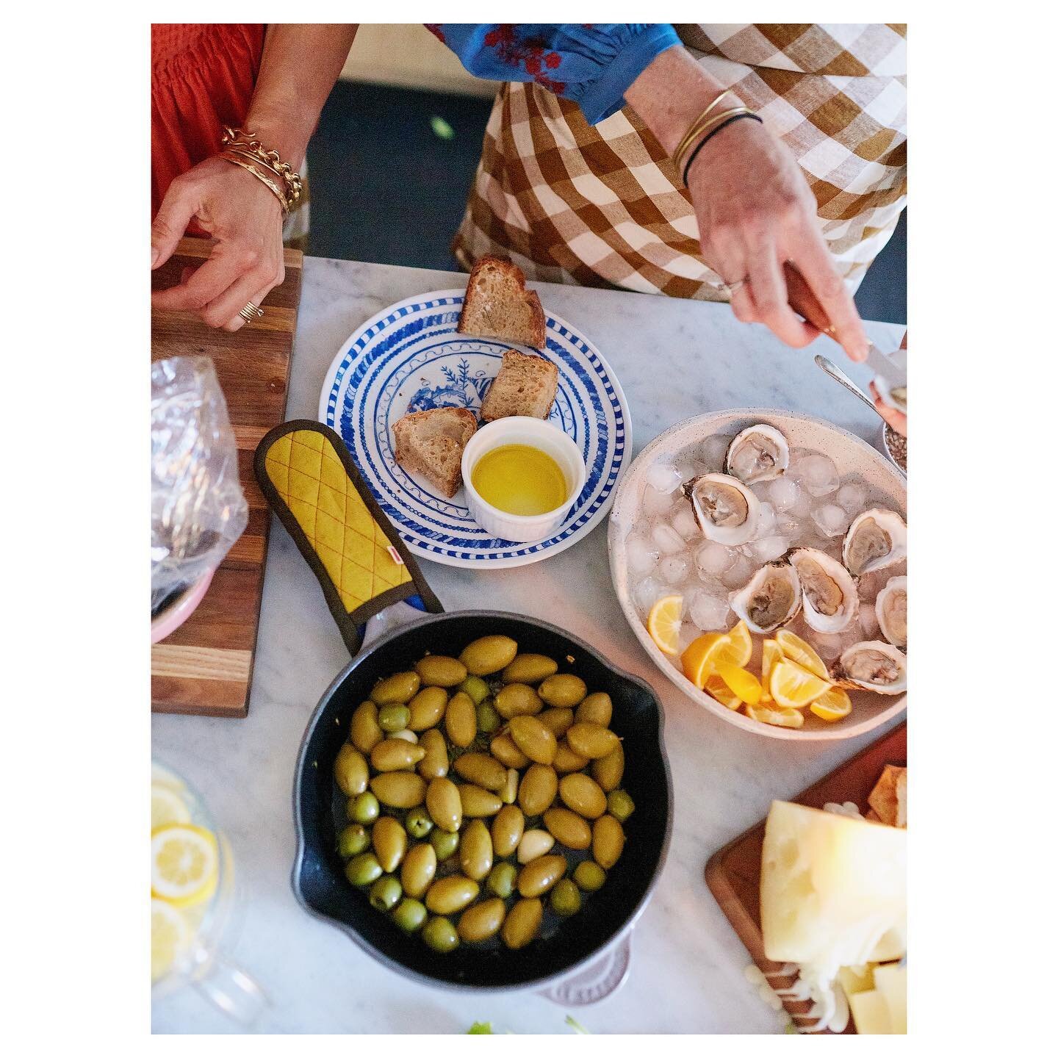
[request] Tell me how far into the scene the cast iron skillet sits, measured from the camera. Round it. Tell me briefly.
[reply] Looks like 81 centimetres.
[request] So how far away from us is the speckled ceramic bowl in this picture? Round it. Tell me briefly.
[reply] Depth: 97 centimetres.
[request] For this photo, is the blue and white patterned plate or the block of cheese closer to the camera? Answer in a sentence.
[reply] It looks like the block of cheese is nearer.
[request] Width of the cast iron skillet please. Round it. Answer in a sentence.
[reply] It measures about 25 centimetres.
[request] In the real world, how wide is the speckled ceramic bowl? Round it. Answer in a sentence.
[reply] My estimate is 25 centimetres.
